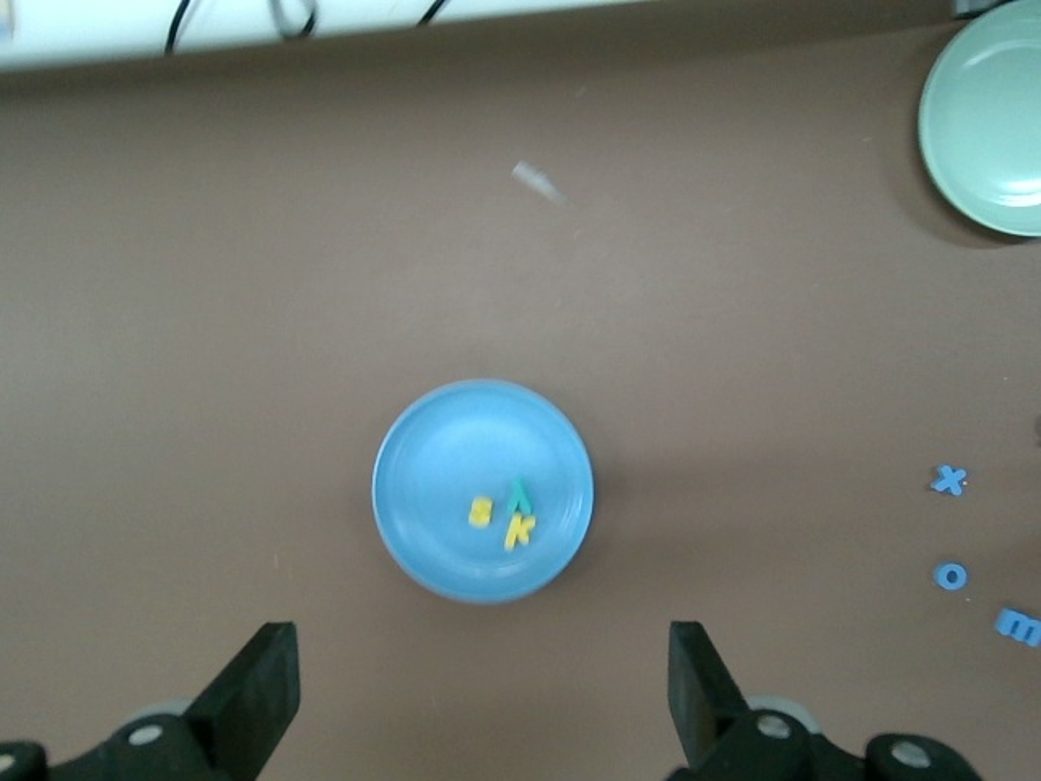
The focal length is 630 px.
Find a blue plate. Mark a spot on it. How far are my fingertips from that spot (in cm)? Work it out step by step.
Where the fingertips would meet: pixel (485, 636), depth ≈ 16.4 cm
Blue plate: pixel (479, 438), depth ≈ 57.7 cm
Forward = object depth − fingertip depth = 57.7 − 16.4 = 41.3 cm
Right of the fingertips ≈ -3.2 cm
Down from the fingertips ≈ -2.5 cm
Distance = √(forward² + right² + down²) = √(41.3² + (-3.2)² + (-2.5)²) = 41.5 cm
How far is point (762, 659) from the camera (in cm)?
58.1
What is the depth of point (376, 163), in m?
0.57
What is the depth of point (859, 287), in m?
0.56
